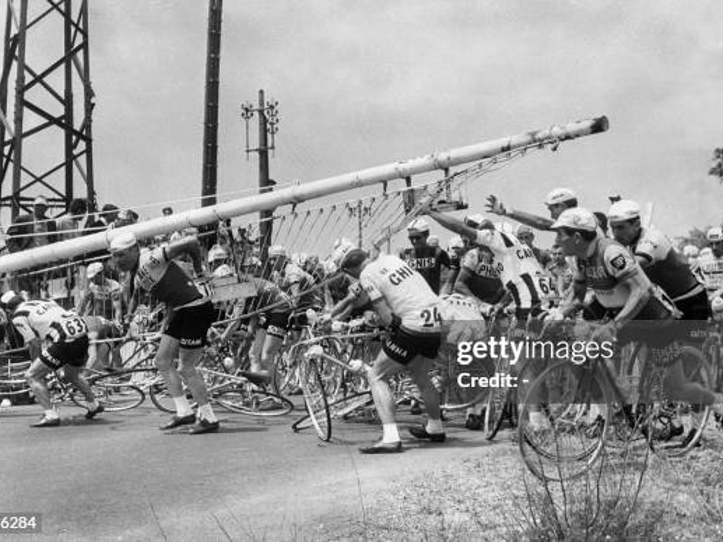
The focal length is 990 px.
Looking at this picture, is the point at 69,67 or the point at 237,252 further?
the point at 69,67

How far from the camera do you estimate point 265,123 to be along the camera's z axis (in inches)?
1375

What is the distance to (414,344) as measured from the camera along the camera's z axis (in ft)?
27.4

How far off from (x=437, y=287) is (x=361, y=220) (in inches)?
63.0

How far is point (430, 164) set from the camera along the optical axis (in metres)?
11.3

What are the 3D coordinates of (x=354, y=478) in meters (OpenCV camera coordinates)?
(-0.05, 1.50, 7.15)

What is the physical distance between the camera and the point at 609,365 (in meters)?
6.71

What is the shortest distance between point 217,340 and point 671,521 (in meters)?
7.84

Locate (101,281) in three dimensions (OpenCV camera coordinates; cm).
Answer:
(-353, 14, 1345)

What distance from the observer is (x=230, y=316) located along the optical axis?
498 inches

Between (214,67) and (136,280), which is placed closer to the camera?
(136,280)

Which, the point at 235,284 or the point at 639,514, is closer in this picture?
the point at 639,514

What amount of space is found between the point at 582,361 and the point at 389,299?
2277mm

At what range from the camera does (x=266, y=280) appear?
1204cm

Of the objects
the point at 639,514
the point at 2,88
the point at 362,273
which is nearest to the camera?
the point at 639,514

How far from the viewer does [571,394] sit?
21.6ft

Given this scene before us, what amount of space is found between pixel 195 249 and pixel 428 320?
10.1 ft

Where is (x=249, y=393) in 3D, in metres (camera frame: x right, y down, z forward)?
(-1.29, 1.41, 11.39)

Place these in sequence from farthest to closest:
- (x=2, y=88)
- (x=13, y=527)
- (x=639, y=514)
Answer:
(x=2, y=88), (x=13, y=527), (x=639, y=514)

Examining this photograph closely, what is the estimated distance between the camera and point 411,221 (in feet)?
35.5

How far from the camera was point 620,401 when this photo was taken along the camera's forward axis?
6.69m

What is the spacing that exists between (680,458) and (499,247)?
3497 millimetres

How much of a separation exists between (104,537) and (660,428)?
12.6ft
